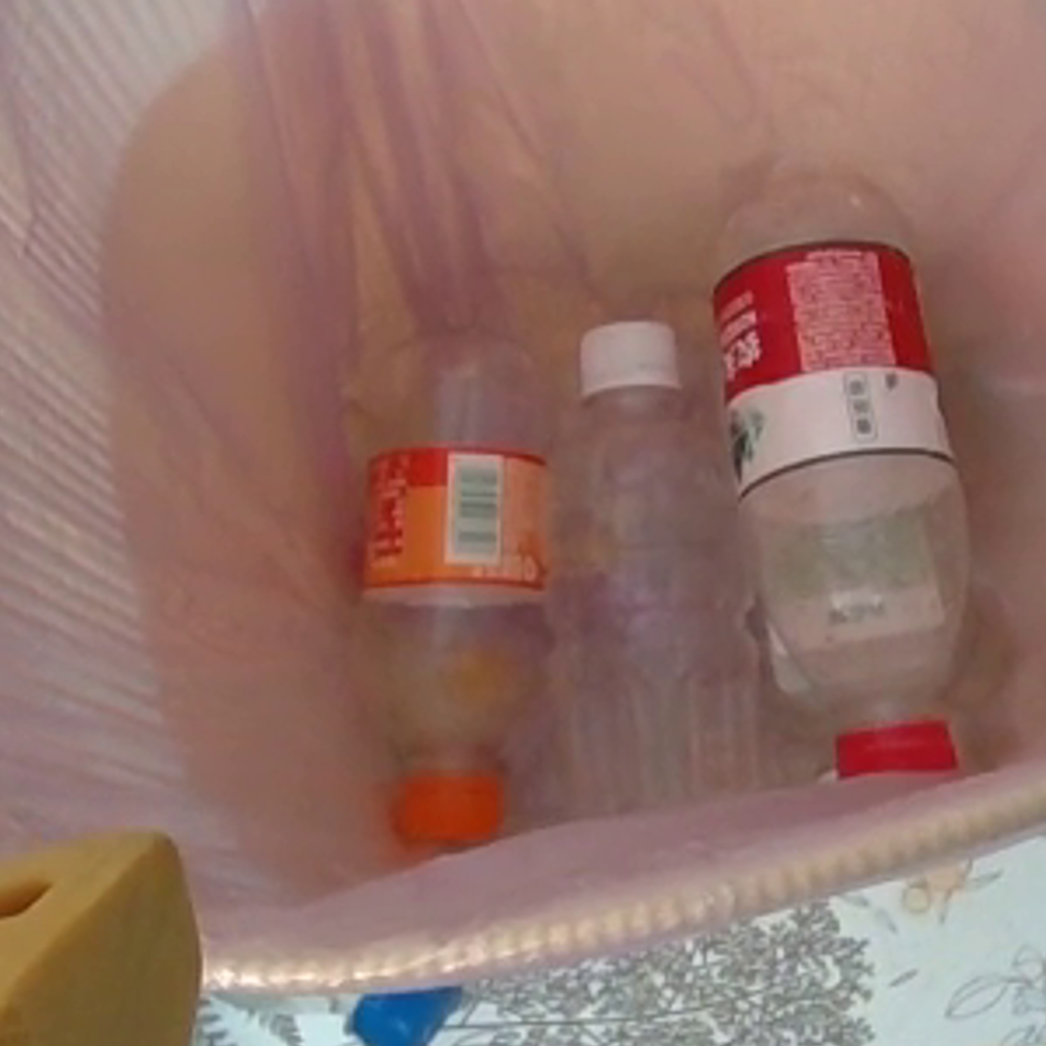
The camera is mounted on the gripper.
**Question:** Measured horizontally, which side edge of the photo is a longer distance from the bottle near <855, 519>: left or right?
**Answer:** left

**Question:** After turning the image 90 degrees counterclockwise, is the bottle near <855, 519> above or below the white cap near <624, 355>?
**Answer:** above

